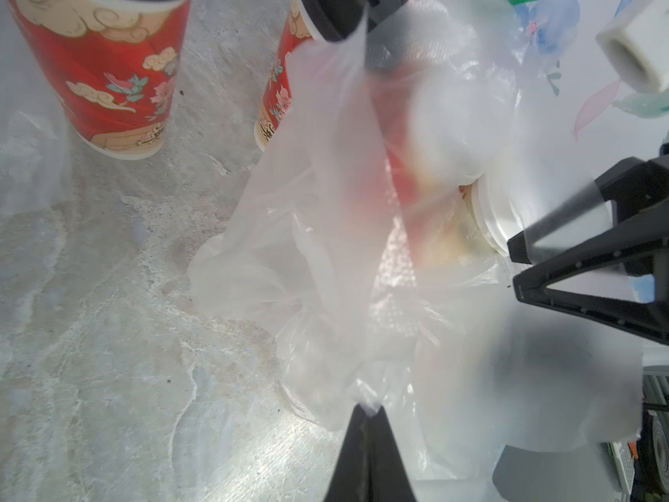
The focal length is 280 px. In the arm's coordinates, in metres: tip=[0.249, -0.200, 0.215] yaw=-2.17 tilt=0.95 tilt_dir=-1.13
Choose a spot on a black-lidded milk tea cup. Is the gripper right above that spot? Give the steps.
Black-lidded milk tea cup: pixel (108, 79)
Going straight down, the gripper lands at: (243, 374)
Offset right in the image ≈ -0.111 m
Offset up in the image ≈ 0.154 m
Image right, in the arm's axes = (cos(yaw), sin(yaw)) = (cos(-2.17), sin(-2.17)) = (-0.564, -0.826)
Image up, in the arm's axes = (-sin(yaw), cos(yaw)) = (0.826, -0.564)
Move = offset right × image right + offset up × image up = -0.111 × (-0.564, -0.826) + 0.154 × (0.826, -0.564) = (0.190, 0.005) m
New position = tip + move = (0.249, -0.200) + (0.190, 0.005) = (0.439, -0.195) m
Distance to move = √(0.190² + 0.005²) = 0.190 m
Lined up (within 0.02 m)? 0.190 ≥ 0.02, so no
